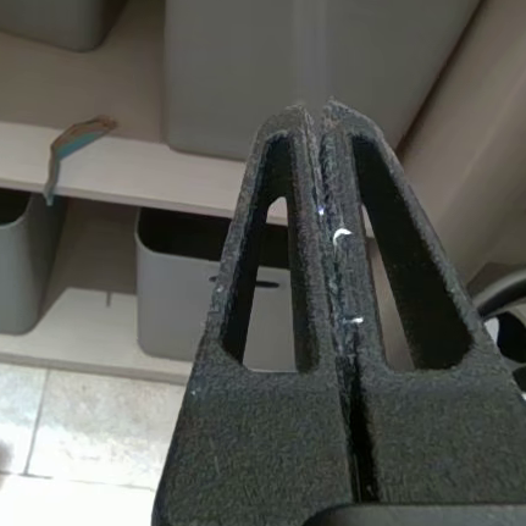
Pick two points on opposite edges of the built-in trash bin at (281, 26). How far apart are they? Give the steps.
True span ~ 23.0 cm
Edges: (166, 8), (448, 54)
Apparent span = sqrt((448 - 166)**2 + (54 - 8)**2) = 286 px
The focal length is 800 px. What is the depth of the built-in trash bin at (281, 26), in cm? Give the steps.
Distance from the camera = focal length * true span / apparent span = 800 * 23.0 / 286 = 64.3 cm
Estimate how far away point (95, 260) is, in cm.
117.3
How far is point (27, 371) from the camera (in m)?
1.09
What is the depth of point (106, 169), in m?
0.78
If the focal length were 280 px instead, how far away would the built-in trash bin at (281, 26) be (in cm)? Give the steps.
Distance from the camera = focal length * true span / apparent span = 280 * 23.0 / 286 = 22.5 cm
